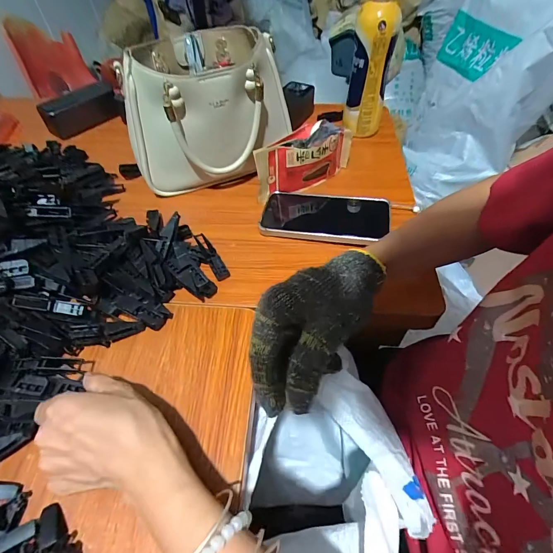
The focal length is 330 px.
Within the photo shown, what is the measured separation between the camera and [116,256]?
38.4 cm

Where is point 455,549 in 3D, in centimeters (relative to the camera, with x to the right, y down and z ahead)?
(14.0, 21.4, 26.0)

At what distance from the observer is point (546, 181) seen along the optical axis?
0.815 ft

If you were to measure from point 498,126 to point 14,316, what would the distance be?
3.366 ft

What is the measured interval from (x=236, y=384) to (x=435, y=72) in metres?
1.126

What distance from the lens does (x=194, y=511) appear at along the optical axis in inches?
8.19

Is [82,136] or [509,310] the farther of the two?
[82,136]

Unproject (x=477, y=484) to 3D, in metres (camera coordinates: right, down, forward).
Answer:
(0.158, 0.164, 0.260)

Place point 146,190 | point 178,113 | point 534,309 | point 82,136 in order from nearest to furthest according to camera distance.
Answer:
1. point 534,309
2. point 178,113
3. point 146,190
4. point 82,136

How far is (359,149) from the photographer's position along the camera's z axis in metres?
0.567

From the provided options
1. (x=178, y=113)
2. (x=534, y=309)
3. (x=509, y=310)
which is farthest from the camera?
(x=178, y=113)

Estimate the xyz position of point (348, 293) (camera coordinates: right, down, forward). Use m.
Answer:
(0.054, 0.013, 0.249)

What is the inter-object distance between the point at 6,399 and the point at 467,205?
450 millimetres

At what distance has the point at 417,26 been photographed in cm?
143.1

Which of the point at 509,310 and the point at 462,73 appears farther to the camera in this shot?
the point at 462,73

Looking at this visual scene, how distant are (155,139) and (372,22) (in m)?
0.353

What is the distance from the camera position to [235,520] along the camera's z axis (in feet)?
0.674

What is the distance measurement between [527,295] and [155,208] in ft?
1.460

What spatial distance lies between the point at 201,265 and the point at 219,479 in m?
0.233

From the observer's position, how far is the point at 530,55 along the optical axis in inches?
27.29

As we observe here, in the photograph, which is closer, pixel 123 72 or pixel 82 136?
pixel 123 72

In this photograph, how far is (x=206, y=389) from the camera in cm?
31.4

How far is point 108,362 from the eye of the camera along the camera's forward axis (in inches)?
13.06
